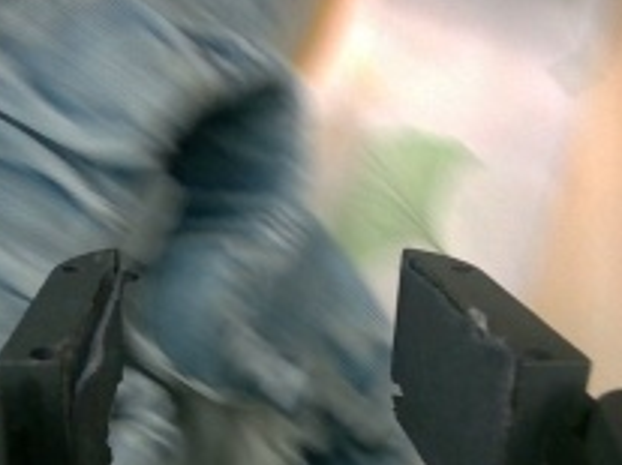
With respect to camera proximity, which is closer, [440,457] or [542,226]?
[440,457]

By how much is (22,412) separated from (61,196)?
2.54 inches

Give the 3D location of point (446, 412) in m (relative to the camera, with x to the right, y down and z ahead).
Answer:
(0.018, 0.024, 0.090)

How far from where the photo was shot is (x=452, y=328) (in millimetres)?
89

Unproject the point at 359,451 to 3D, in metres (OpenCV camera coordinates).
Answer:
(0.010, 0.050, 0.149)

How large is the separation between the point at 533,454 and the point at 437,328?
2.2cm

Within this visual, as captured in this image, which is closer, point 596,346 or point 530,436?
point 530,436

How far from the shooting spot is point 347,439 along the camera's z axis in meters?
0.148

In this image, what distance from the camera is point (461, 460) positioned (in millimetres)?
85

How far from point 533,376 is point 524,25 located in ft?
0.530

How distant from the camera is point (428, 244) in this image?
0.607ft

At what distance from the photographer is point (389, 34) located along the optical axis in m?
0.215

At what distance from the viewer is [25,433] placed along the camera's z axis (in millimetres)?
65

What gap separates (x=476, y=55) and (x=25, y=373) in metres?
0.178

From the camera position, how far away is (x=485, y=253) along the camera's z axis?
18.3 cm

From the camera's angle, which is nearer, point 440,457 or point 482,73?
point 440,457

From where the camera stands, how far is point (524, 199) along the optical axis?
0.188 m

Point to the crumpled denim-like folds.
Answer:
[22,196]
